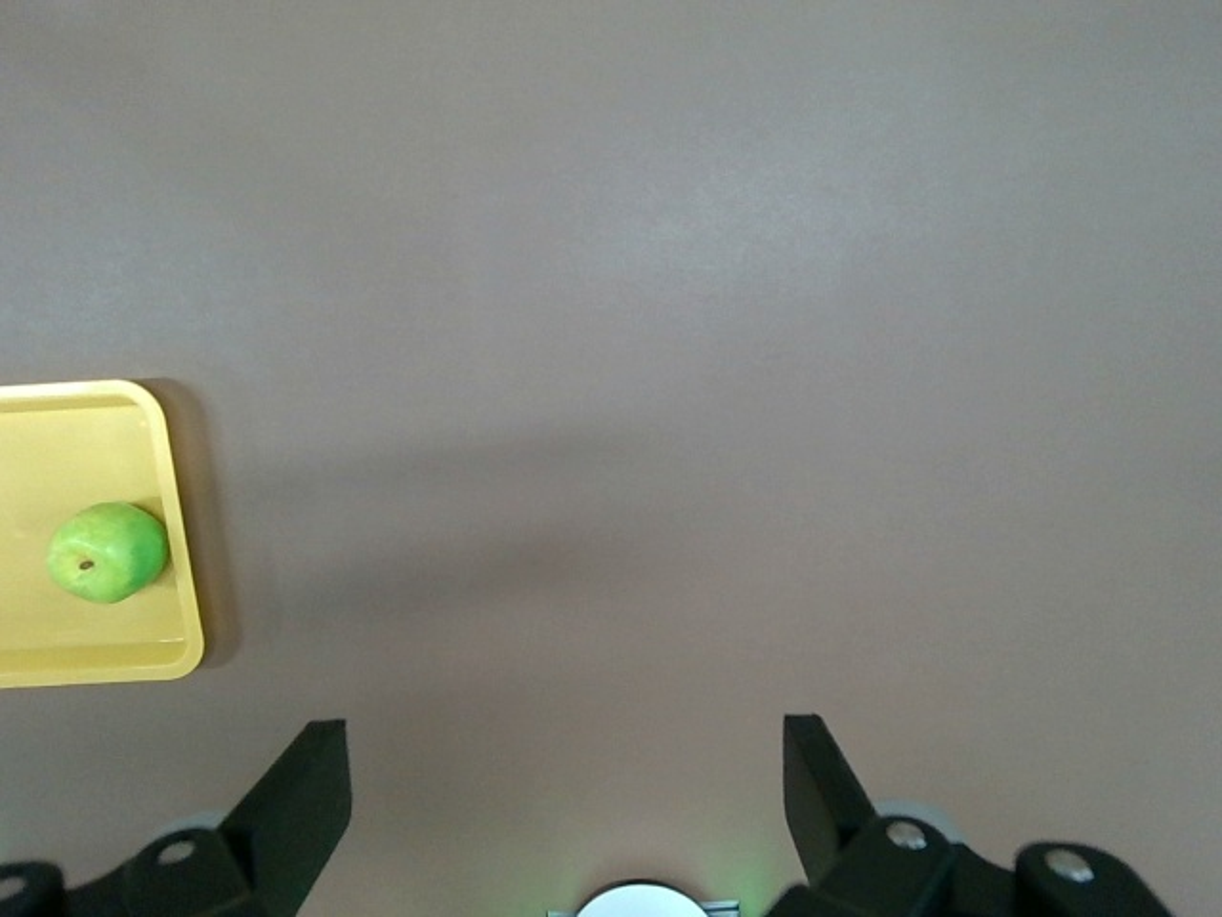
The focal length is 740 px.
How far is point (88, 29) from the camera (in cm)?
57.3
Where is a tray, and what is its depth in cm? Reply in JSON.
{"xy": [83, 444], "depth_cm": 63.1}
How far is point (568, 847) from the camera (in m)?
0.700
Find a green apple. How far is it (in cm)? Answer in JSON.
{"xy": [107, 553], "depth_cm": 58.1}
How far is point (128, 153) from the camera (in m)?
0.589
